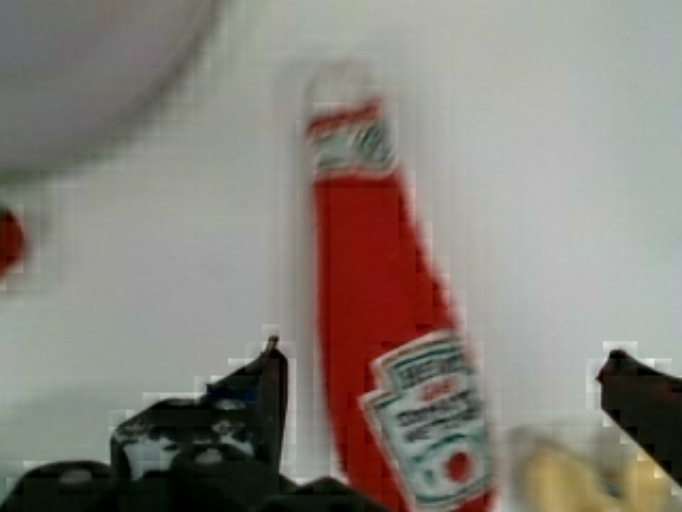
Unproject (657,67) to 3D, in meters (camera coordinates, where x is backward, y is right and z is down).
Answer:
(-0.302, 0.142, -0.085)

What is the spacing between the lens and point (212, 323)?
0.29 m

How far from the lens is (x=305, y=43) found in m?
0.29

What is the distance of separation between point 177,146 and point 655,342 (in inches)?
8.93

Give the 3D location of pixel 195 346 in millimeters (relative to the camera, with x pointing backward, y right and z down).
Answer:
(-288, -64, 40)

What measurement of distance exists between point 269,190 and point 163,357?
87 millimetres

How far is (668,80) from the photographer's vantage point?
0.989 feet

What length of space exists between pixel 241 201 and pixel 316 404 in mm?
96

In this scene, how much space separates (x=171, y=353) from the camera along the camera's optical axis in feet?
0.94

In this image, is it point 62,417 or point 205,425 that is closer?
point 205,425

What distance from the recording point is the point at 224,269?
0.961 ft

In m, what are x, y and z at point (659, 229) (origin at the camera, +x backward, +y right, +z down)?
(-0.297, 0.140, -0.012)

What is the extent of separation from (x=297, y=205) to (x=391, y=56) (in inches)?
3.10

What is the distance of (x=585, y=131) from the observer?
0.982ft

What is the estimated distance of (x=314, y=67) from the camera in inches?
11.48

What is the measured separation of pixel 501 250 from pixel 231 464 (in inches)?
8.53

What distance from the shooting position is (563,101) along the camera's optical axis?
30.0cm

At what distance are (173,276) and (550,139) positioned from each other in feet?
0.59

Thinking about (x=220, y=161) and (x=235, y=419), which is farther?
(x=220, y=161)

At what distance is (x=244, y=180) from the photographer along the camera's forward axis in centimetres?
29.5

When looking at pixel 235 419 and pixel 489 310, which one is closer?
pixel 235 419
